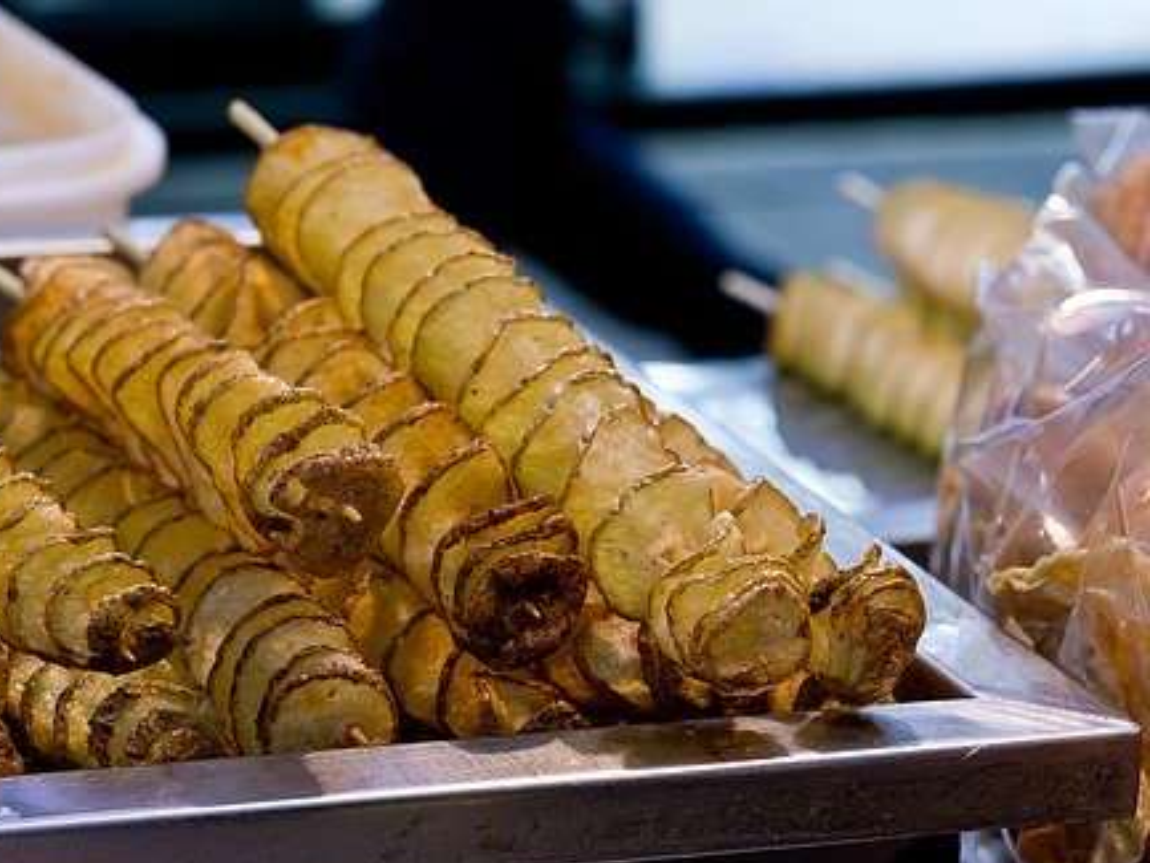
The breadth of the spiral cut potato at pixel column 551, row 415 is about 4.0 cm.
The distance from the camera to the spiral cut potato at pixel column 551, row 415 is 116.7 cm.
